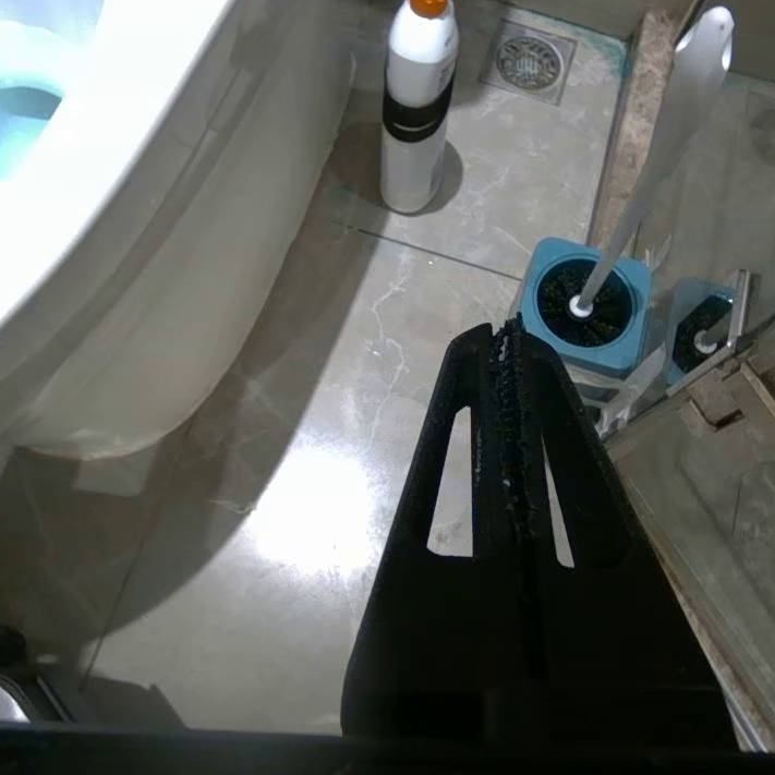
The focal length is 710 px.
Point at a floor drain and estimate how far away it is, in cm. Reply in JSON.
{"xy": [527, 57], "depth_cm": 84.6}
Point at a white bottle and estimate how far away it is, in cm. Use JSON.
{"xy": [420, 73], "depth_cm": 57.2}
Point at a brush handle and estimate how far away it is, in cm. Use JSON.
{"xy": [705, 46], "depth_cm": 33.2}
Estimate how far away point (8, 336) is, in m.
0.30
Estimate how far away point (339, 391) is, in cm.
70.5
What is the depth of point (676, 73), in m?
0.35
